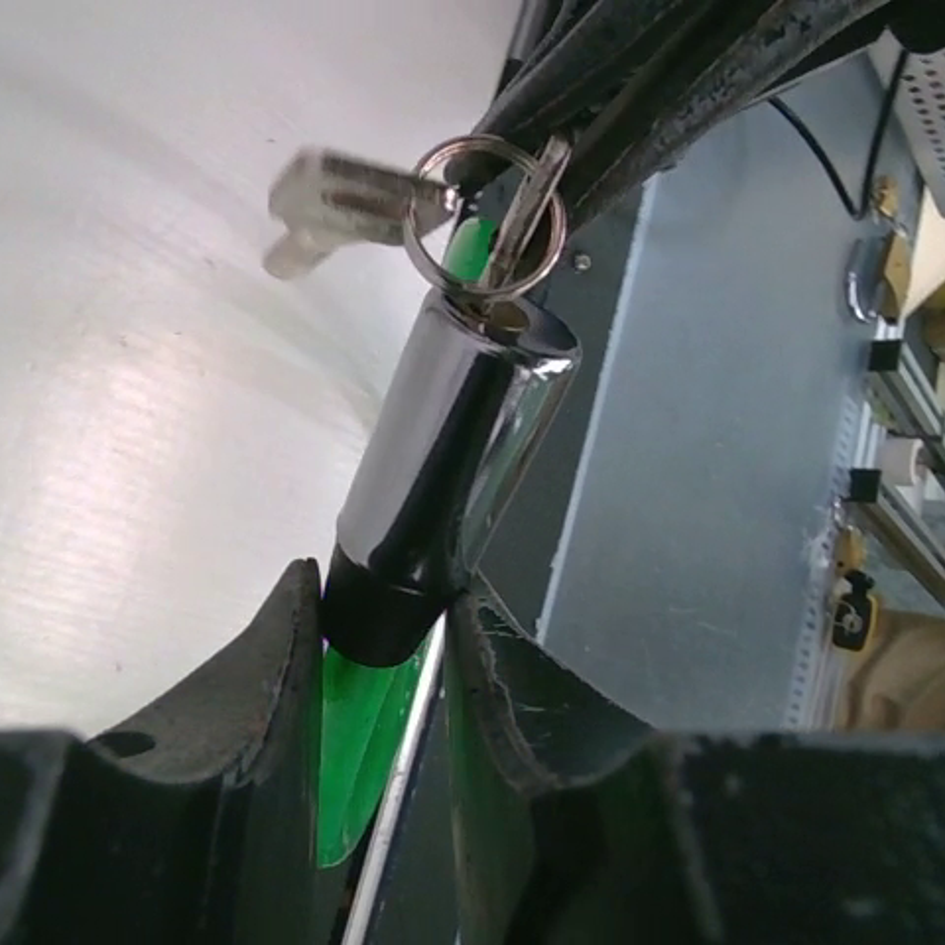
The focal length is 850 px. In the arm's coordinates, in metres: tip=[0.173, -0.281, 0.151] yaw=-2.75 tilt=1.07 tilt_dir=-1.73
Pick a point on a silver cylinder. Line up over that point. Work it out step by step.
Silver cylinder: at (489, 359)
Where the gripper would land: (64, 522)
Gap right in the image ≈ -0.024 m (as if seen from straight overhead; perspective puts the point's pixel right of the landing spot)
Gap up in the image ≈ 0.034 m
Image right, in the arm's axes = (cos(yaw), sin(yaw)) = (cos(-2.75), sin(-2.75)) = (-0.924, -0.382)
Image up, in the arm's axes = (-sin(yaw), cos(yaw)) = (0.382, -0.924)
Move = gap right · image right + gap up · image up = -0.024 · (-0.924, -0.382) + 0.034 · (0.382, -0.924) = (0.035, -0.022) m
Goal = tip + move = (0.173, -0.281) + (0.035, -0.022) = (0.208, -0.303) m
Length of the move = √(0.035² + (-0.022)²) = 0.041 m
Already lined up (within 0.02 m)? 0.041 ≥ 0.02, so no
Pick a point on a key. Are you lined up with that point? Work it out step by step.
Key: at (339, 197)
Where the gripper would land: (64, 522)
Gap right in the image ≈ -0.042 m (as if seen from straight overhead; perspective puts the point's pixel right of the landing spot)
Gap up in the image ≈ 0.050 m
Image right, in the arm's axes = (cos(yaw), sin(yaw)) = (cos(-2.75), sin(-2.75)) = (-0.924, -0.382)
Image up, in the arm's axes = (-sin(yaw), cos(yaw)) = (0.382, -0.924)
Move = gap right · image right + gap up · image up = -0.042 · (-0.924, -0.382) + 0.050 · (0.382, -0.924) = (0.058, -0.030) m
Goal = tip + move = (0.173, -0.281) + (0.058, -0.030) = (0.231, -0.311) m
Length of the move = √(0.058² + (-0.030)²) = 0.065 m
Lined up (within 0.02 m)? 0.065 ≥ 0.02, so no
